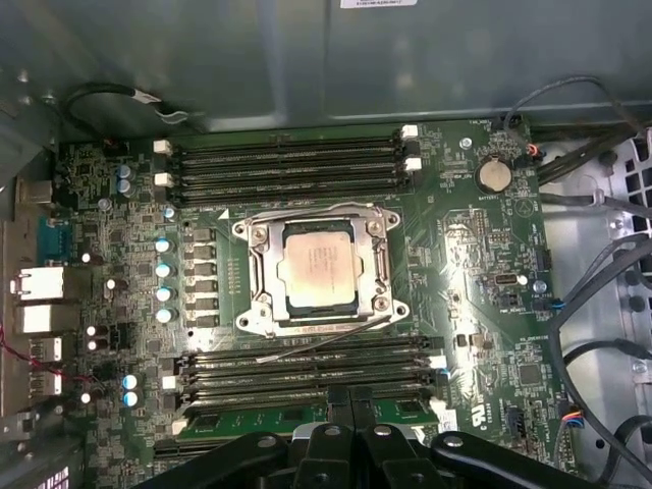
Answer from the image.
> Could you estimate how far the thin silver hinged cpu cover seen at (318,270) is from the camera, in cm?
23.7 cm
> Please tell me the depth of pixel (496,63) as seen from the camera. Use cm.
20.3 cm
> What depth does the camera see pixel (314,292) at, in cm?
23.6 cm
> Is it more than 12 cm from the camera to pixel (97,314)? Answer yes or no.
yes
> Give me the direct distance from the thin silver hinged cpu cover seen at (318,270) to pixel (314,292). Use cm.
1.3 cm
